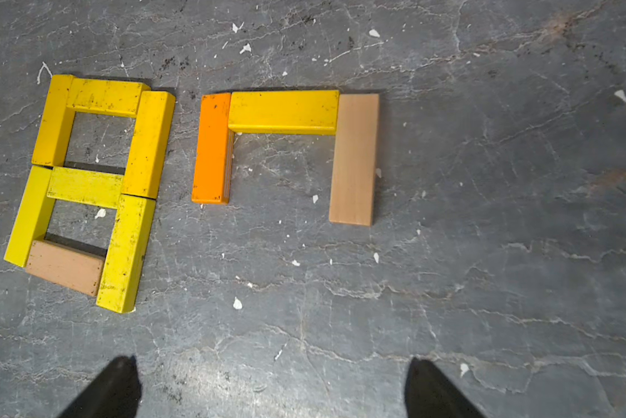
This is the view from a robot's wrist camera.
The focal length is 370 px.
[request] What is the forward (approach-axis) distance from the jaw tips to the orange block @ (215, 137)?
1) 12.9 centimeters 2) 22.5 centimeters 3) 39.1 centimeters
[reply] 2
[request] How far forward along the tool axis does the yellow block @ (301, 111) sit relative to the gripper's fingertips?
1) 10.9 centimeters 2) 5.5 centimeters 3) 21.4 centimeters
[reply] 3
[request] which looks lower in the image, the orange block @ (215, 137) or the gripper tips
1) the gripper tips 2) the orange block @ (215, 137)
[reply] 1
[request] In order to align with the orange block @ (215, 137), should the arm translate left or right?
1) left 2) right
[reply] 1
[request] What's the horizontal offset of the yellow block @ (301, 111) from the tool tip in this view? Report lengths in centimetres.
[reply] right by 1.7 centimeters
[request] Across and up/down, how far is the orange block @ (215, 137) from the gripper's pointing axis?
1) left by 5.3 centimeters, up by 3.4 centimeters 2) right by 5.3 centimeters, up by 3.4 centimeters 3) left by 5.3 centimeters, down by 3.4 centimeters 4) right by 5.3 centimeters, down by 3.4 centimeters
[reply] 3
